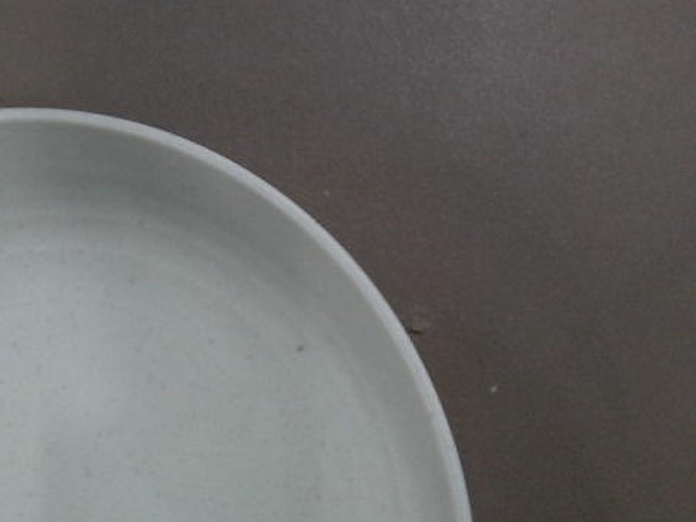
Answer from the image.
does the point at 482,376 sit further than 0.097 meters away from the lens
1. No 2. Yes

2

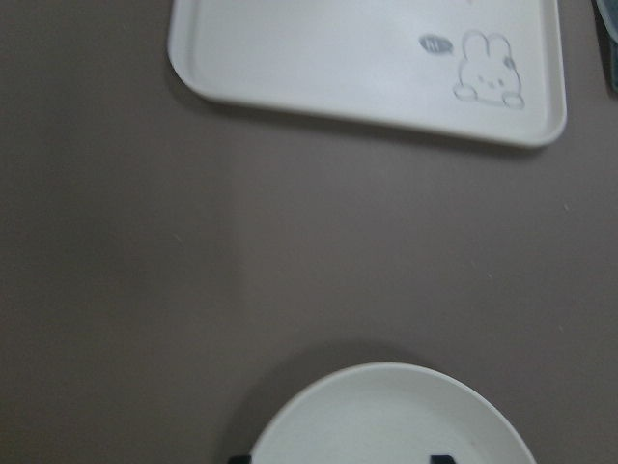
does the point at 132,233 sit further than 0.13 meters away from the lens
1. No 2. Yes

2

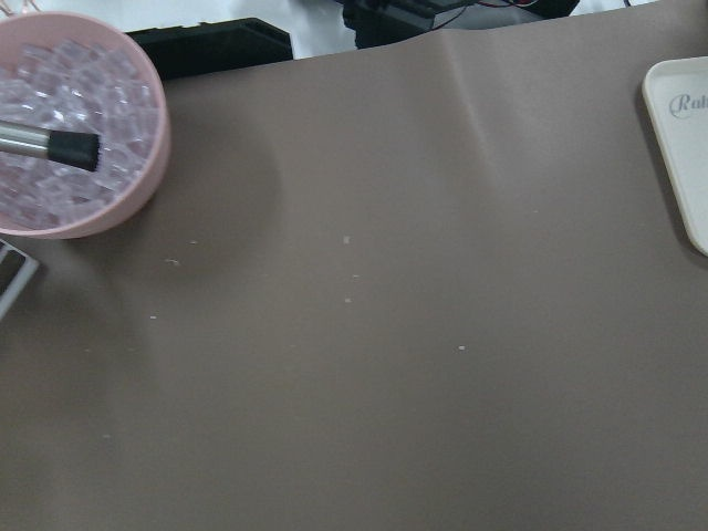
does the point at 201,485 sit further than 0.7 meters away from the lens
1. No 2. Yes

1

